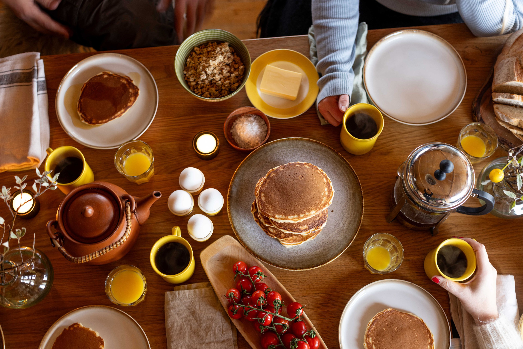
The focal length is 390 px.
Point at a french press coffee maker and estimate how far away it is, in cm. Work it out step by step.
Pixel: (435, 188)
Edges: (387, 217), (473, 170)
Apparent size = √((473 - 387)² + (217 - 170)²) = 98 px
True size ≈ 17.1 cm
Depth = focal length · true size / apparent size = 390 · 17.1 / 98 = 68.1 cm
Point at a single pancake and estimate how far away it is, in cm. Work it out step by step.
Pixel: (294, 192)
Edges: (256, 200), (331, 184)
Apparent size = √((331 - 256)² + (200 - 184)²) = 77 px
True size ≈ 14.4 cm
Depth = focal length · true size / apparent size = 390 · 14.4 / 77 = 72.9 cm
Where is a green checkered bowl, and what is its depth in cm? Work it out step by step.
Pixel: (211, 39)
Edges: (174, 58), (249, 54)
Apparent size = √((249 - 174)² + (58 - 54)²) = 75 px
True size ≈ 16.0 cm
Depth = focal length · true size / apparent size = 390 · 16.0 / 75 = 83.2 cm
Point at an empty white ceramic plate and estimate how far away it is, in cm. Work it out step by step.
Pixel: (415, 77)
Edges: (365, 59), (464, 95)
Apparent size = √((464 - 365)² + (95 - 59)²) = 105 px
True size ≈ 23.1 cm
Depth = focal length · true size / apparent size = 390 · 23.1 / 105 = 85.8 cm
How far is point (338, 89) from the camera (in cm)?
79.8
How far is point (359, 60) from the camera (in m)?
0.865
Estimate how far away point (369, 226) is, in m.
0.784
